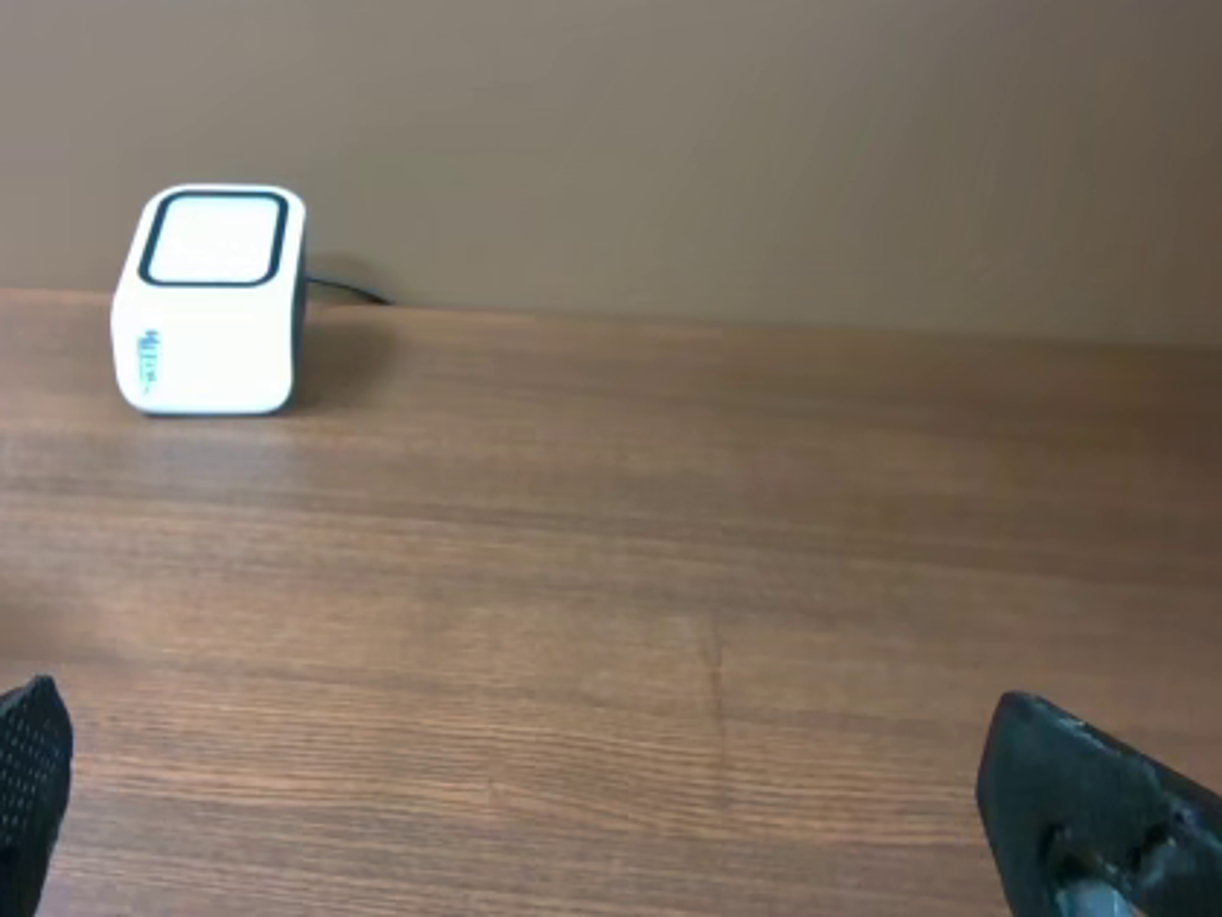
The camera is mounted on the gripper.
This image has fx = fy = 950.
<question>To pick up the white scanner at x=208, y=292, how wide is it across? No need to be exact. Tell me briefly.</question>
<answer>94 millimetres or so.</answer>
